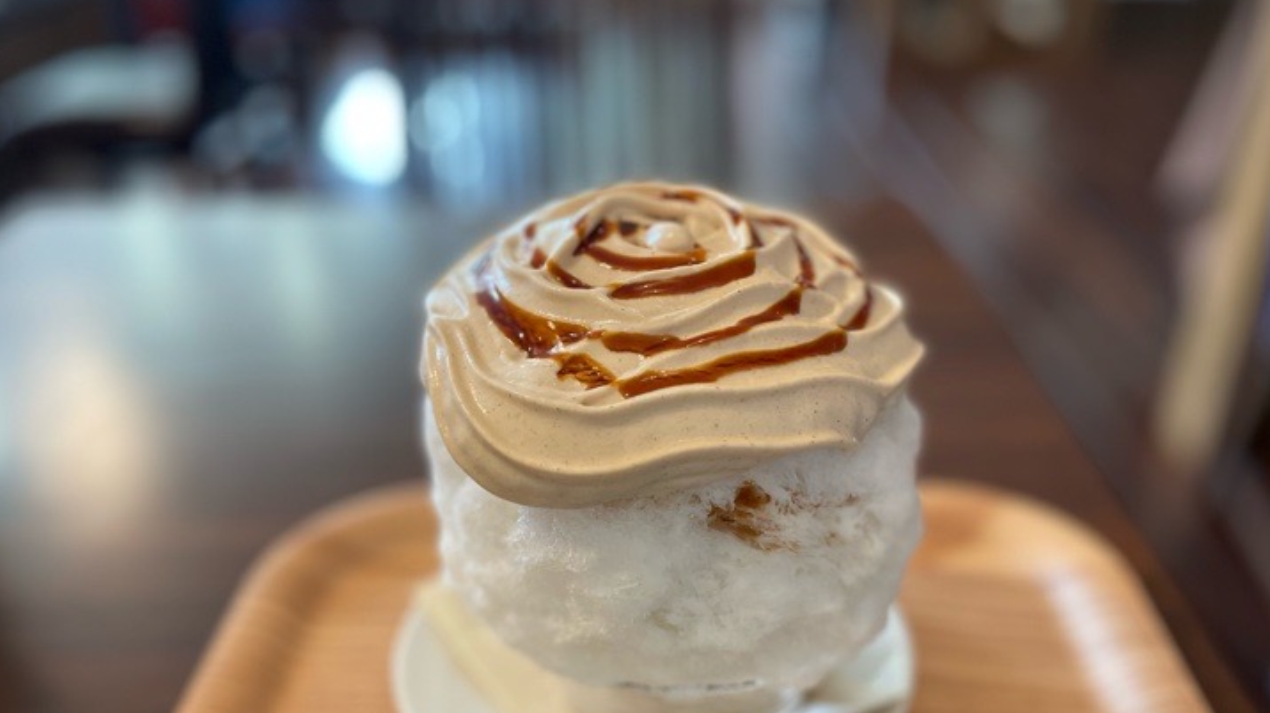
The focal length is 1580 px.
What depth would a depth sensor at the camera report for the shaved ice mound?
14.9 inches
The spot at pixel <790, 344> nearer to the lens than the spot at pixel <1109, 641>?
Yep
What depth does the camera see the shaved ice dessert at?
14.1 inches
Estimate how far from the lens the spot at pixel <708, 396> is.
14.3 inches
Estimate the distance that separates the shaved ice mound at <694, 566> and the shaved ice dessert at <674, 454>.
1.4 inches
